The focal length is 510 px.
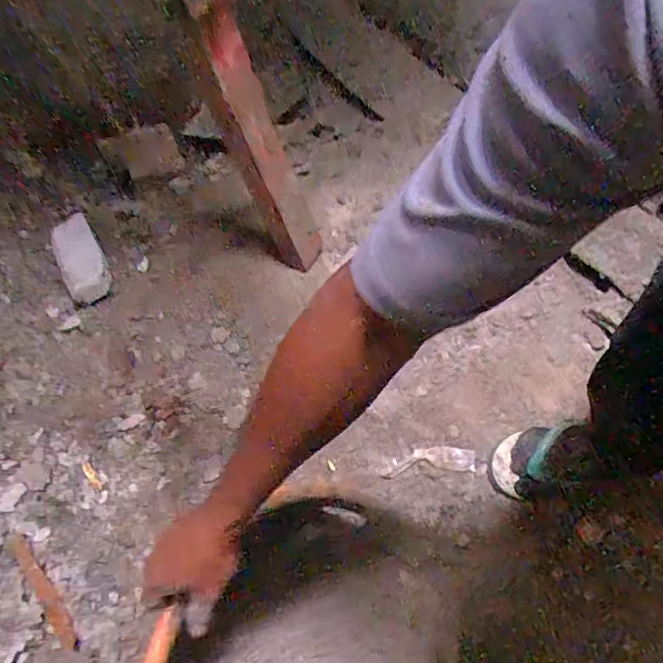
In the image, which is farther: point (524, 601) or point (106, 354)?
point (106, 354)

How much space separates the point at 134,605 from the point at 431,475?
1.524ft

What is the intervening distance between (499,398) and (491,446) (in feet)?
0.29

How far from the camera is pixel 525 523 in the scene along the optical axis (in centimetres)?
78.6

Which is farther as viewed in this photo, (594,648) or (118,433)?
(118,433)

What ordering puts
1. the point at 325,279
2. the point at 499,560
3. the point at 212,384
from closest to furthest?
the point at 499,560
the point at 212,384
the point at 325,279

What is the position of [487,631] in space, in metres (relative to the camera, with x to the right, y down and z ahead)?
(0.217, 0.416, 0.713)

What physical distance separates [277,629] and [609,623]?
0.46 metres

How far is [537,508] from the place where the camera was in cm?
79.3

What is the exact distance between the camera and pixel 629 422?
804 mm

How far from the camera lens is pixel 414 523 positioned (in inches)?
30.83

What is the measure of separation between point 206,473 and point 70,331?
38.8cm

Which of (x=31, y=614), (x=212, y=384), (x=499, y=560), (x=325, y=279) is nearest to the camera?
(x=31, y=614)

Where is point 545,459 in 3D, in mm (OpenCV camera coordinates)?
(335, 201, 806)

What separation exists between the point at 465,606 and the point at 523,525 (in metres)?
0.15

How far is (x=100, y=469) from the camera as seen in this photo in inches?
31.72

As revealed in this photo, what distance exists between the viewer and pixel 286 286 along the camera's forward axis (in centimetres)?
101.5

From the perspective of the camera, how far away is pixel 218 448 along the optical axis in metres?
0.84

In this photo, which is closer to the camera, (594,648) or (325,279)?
(594,648)

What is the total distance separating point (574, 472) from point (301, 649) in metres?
0.48

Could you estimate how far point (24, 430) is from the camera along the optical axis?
845 millimetres

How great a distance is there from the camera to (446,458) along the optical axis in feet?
2.74

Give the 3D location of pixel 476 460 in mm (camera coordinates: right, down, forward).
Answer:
(235, 208, 831)
